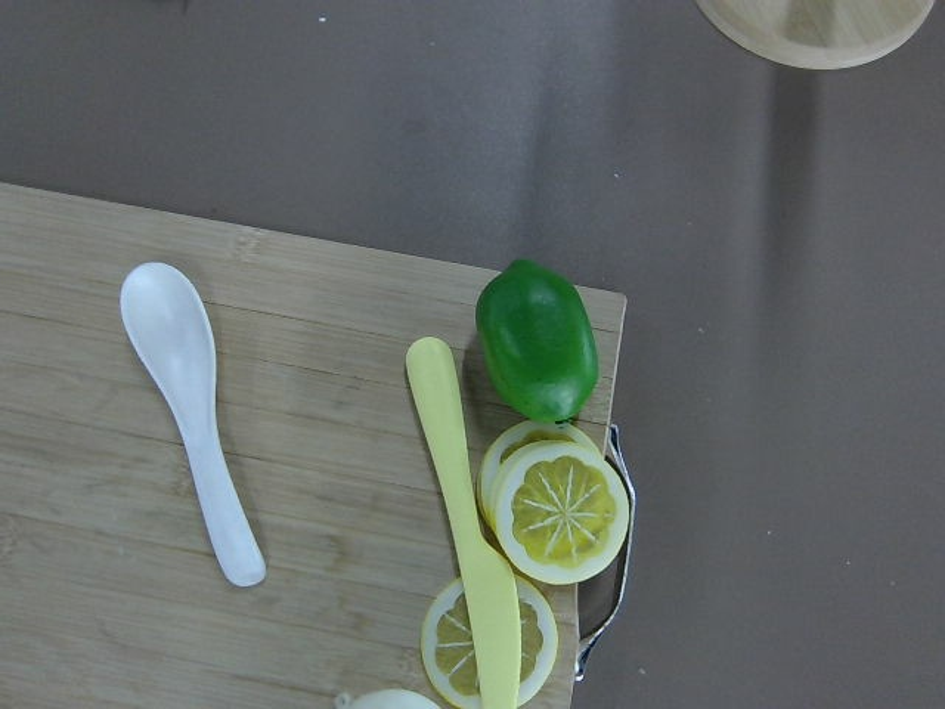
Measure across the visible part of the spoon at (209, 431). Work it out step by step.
Actual span ≈ 14.9 cm
Edges: (143, 265), (265, 571)
Apparent span = √((265 − 143)² + (571 − 265)²) = 329 px
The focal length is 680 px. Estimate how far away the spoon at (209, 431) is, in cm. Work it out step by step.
Distance = focal length × actual span ÷ apparent span = 680 × 14.9 ÷ 329 = 30.8 cm
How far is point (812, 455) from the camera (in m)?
0.332
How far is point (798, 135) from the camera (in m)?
0.366
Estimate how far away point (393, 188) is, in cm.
35.5
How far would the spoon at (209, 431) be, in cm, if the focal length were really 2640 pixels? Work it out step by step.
Distance = focal length × actual span ÷ apparent span = 2640 × 14.9 ÷ 329 = 119.6 cm
